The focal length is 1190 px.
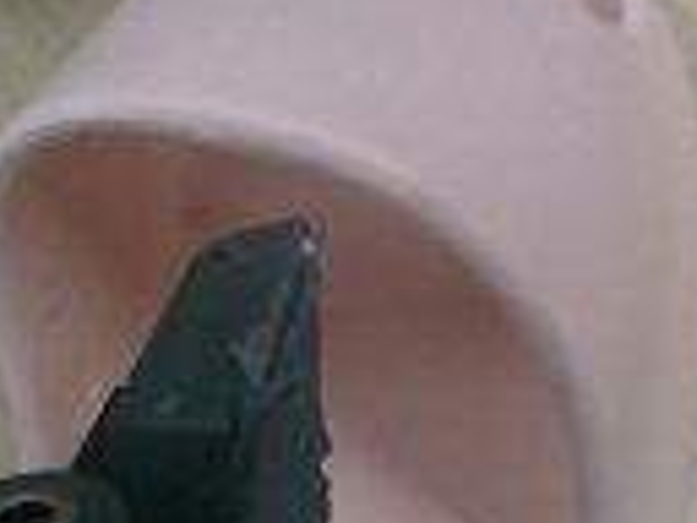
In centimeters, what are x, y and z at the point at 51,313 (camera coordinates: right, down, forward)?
(-4.1, 0.7, 16.9)

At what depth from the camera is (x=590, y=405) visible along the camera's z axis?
5.31 inches

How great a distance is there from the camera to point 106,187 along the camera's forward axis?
188mm

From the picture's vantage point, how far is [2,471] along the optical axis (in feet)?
0.70

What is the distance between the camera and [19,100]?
267 mm

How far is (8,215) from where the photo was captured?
0.505 ft

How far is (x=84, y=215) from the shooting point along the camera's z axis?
179 mm

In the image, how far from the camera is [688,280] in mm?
186

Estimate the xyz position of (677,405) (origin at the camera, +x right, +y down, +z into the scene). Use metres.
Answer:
(0.050, 0.022, 0.177)

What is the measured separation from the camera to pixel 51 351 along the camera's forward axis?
168mm

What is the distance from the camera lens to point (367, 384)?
0.21 meters

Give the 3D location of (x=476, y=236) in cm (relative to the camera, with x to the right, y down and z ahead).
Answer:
(1.5, -0.3, 13.3)
